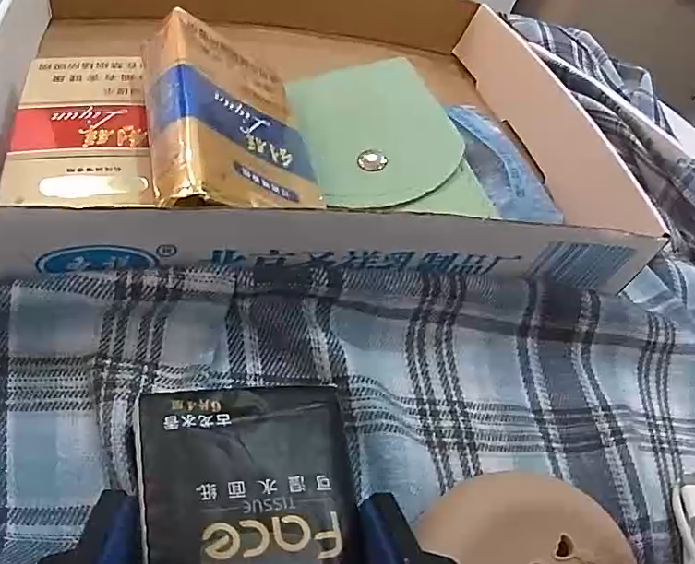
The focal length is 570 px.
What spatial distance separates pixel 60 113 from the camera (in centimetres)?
15.6

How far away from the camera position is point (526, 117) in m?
0.271

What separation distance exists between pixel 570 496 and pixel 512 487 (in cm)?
1.9

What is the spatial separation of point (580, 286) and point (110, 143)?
0.540 ft

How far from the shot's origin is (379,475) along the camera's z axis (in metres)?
0.139

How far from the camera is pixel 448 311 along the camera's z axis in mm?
176

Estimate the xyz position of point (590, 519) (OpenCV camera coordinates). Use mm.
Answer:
(69, 61, 136)

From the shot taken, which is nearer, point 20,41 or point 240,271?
point 240,271

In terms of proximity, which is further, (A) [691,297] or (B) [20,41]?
(A) [691,297]

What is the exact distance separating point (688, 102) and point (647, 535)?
75.75 inches

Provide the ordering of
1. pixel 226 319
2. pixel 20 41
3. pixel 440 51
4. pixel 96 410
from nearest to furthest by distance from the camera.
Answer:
pixel 96 410 < pixel 226 319 < pixel 20 41 < pixel 440 51

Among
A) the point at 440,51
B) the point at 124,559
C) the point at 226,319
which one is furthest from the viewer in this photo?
the point at 440,51

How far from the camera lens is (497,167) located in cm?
19.9

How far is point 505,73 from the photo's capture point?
0.925 ft

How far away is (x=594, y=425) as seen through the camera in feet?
0.581

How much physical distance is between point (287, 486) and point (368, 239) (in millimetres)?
69

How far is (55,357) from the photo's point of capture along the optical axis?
132 mm

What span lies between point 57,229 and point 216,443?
0.062 meters

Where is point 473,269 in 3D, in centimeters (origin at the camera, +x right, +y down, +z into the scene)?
(3.9, -0.4, 17.3)

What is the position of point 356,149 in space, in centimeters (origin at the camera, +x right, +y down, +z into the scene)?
(0.4, -4.6, 19.6)

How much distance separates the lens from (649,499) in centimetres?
16.8

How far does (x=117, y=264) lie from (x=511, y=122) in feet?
0.722

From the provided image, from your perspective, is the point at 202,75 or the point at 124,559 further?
the point at 202,75
